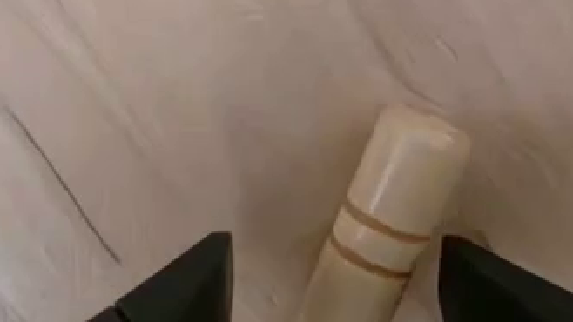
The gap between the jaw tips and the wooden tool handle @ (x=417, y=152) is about 2.7 cm.
